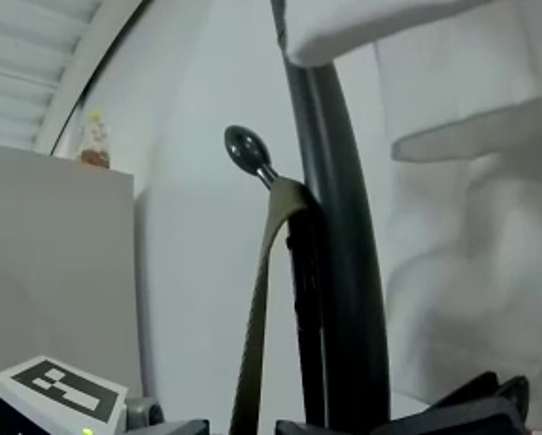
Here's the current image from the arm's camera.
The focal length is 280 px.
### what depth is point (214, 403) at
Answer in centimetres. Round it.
43 centimetres

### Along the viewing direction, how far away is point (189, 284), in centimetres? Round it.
54 centimetres

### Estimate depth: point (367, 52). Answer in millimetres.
403 millimetres

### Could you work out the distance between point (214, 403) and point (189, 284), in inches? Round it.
9 inches

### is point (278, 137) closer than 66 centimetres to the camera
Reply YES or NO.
YES

